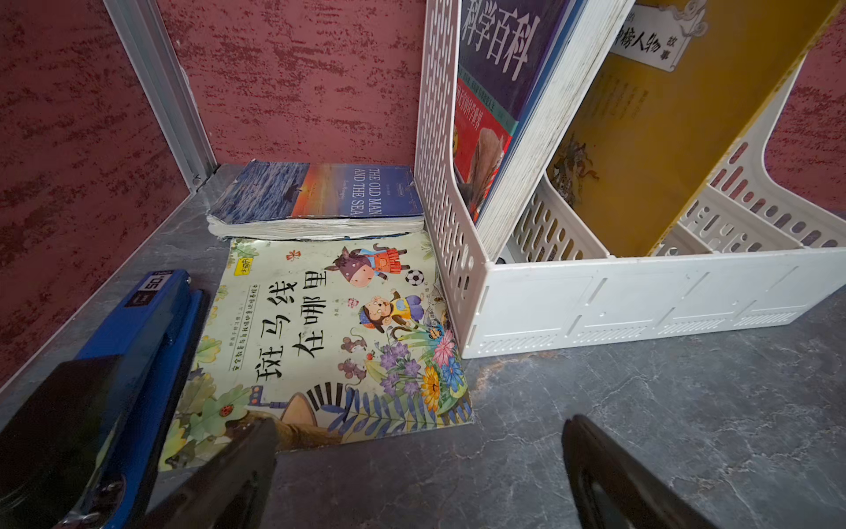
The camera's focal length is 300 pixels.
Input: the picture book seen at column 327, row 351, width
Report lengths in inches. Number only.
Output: 7.2
